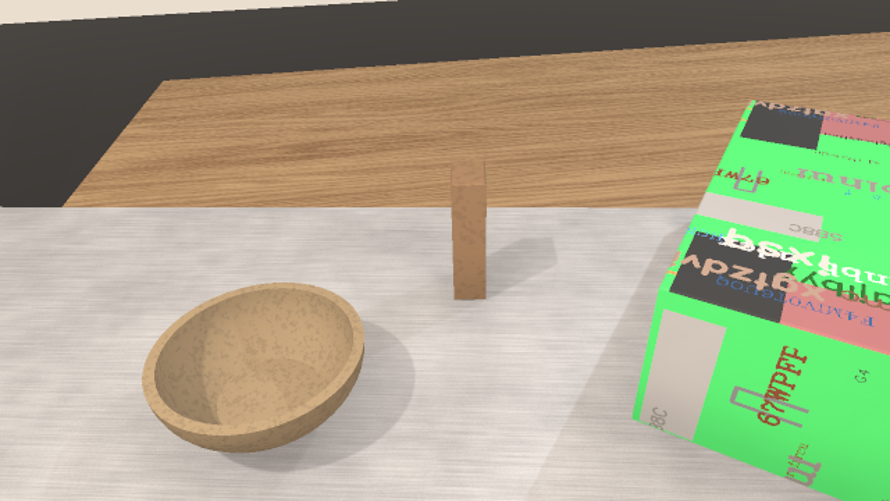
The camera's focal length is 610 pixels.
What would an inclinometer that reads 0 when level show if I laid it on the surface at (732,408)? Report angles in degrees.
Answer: approx. 90 deg
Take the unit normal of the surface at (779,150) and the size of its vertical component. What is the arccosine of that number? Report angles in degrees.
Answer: approx. 0 deg
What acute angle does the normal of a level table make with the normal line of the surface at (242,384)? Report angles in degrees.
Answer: approx. 0 deg
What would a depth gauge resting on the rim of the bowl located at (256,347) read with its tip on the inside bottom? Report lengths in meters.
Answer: approx. 0.031 meters
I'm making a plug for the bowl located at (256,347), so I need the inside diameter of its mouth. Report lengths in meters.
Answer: approx. 0.087 meters
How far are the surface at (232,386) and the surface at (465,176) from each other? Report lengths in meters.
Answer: approx. 0.157 meters
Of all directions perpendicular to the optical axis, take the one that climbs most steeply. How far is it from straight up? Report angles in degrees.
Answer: approx. 35 deg
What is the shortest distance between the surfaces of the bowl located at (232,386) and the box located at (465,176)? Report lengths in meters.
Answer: approx. 0.068 meters
